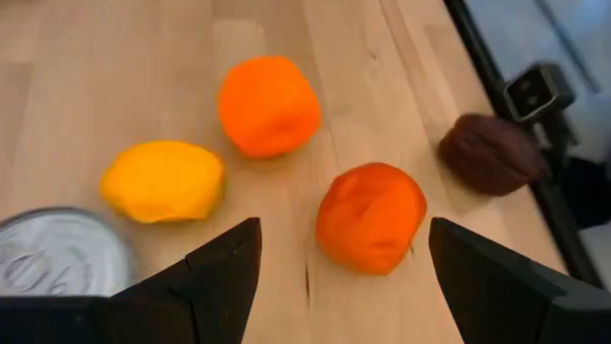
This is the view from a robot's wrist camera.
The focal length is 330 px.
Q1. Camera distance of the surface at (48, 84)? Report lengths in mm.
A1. Around 259 mm

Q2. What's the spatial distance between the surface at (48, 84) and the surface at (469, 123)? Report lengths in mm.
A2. Around 348 mm

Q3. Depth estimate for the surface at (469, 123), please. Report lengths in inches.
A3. Around 11.3 in

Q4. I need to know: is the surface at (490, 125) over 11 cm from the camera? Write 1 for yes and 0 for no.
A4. 1

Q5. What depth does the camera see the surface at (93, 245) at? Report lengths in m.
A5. Around 0.190 m

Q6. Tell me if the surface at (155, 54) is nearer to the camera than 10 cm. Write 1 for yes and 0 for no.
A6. 0

